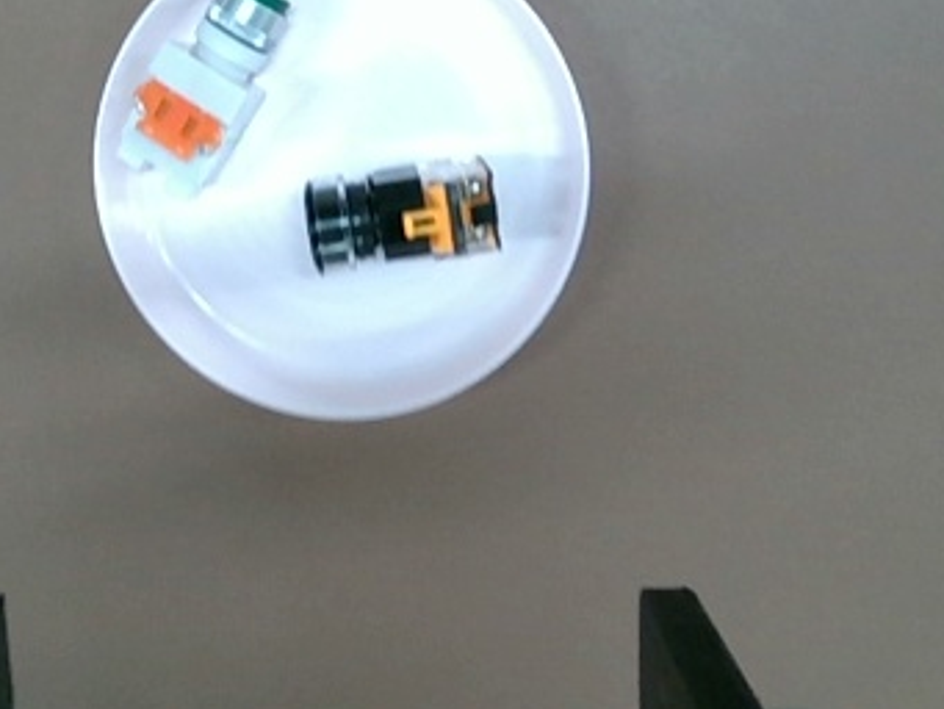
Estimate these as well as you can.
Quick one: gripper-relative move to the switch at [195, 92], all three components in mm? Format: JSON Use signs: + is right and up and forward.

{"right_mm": -58, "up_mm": 79, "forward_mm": 232}

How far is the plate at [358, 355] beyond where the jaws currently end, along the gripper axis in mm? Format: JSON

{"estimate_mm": 251}

